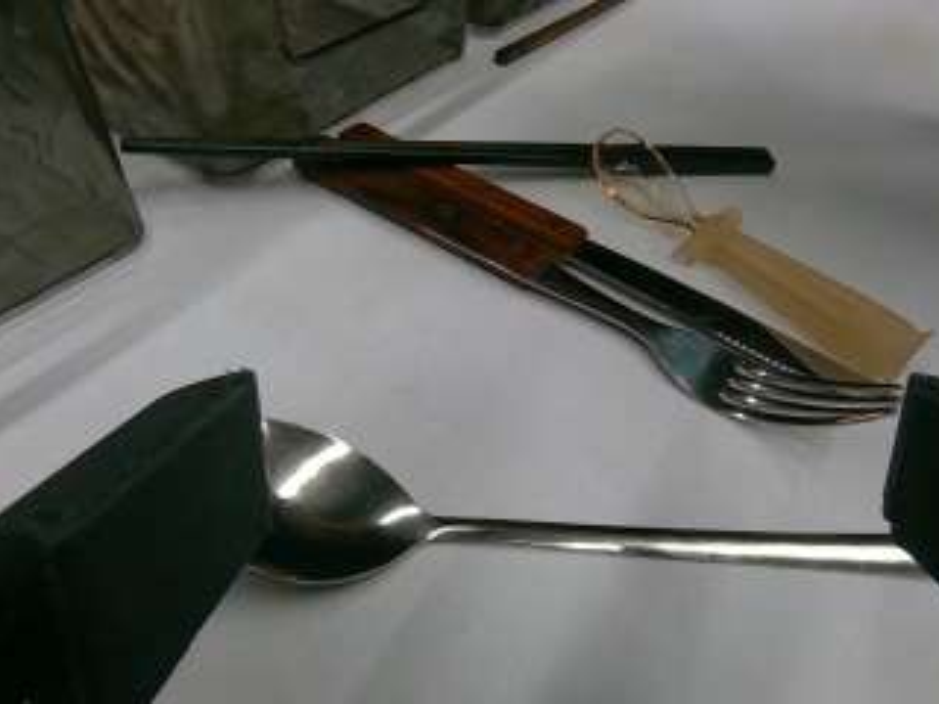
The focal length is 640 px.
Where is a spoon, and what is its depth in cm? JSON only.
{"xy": [353, 523], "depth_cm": 13.7}
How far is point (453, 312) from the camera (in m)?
0.19
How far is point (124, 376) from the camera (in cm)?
16.3
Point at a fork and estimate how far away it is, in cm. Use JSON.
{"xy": [749, 391], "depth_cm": 17.9}
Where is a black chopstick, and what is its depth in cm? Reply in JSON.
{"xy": [553, 154], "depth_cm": 23.7}
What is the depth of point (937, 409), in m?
0.08
